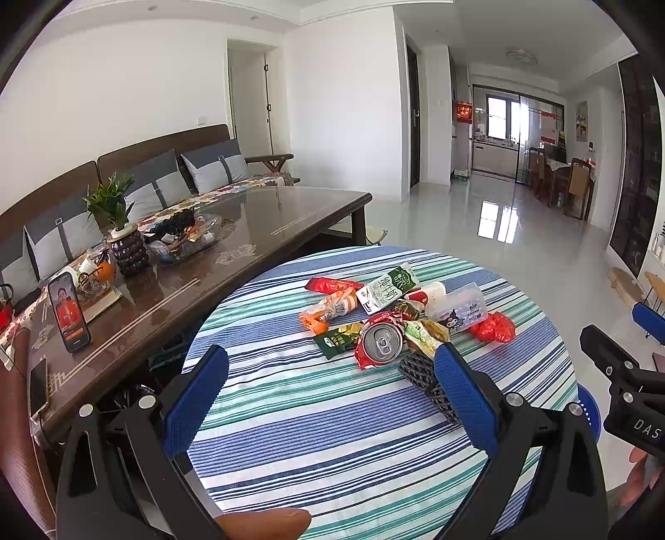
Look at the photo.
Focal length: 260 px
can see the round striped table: Yes.
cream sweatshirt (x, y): Not found.
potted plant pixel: x=119, y=233
